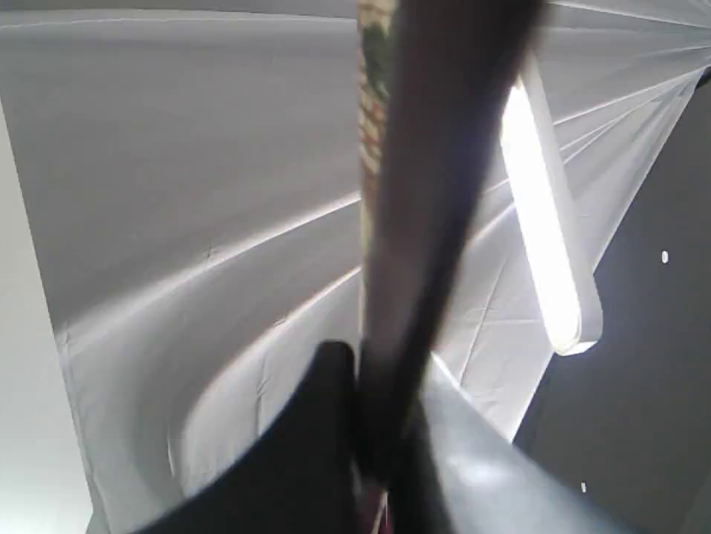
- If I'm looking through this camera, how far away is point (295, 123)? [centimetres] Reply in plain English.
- Point (295, 123) lies at roughly 111.7 centimetres from the camera.
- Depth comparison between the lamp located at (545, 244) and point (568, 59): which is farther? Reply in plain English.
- Ranking the lamp located at (545, 244) and point (568, 59) by depth, the farther comes out as point (568, 59).
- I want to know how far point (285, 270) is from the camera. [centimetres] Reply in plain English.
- Relative to the camera, point (285, 270) sits at a depth of 130.7 centimetres.
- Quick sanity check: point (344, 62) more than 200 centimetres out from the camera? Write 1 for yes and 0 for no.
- 0
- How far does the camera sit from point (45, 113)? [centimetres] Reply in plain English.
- Along the camera's viewing axis, point (45, 113) is 99.7 centimetres out.
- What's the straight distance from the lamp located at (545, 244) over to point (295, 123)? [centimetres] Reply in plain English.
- The lamp located at (545, 244) and point (295, 123) are 88.6 centimetres apart.
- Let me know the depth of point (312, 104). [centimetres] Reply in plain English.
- The camera is separated from point (312, 104) by 110.5 centimetres.
